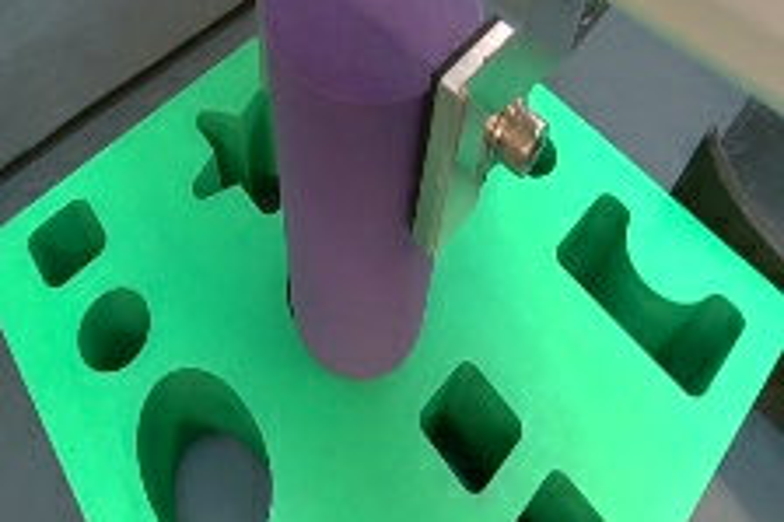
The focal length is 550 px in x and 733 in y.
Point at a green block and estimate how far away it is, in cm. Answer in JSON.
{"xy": [491, 513], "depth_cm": 17.4}
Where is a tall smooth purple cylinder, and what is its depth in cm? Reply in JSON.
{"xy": [358, 19], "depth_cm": 11.9}
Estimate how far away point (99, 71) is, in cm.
31.9
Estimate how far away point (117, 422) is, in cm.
18.9
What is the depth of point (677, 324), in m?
0.215
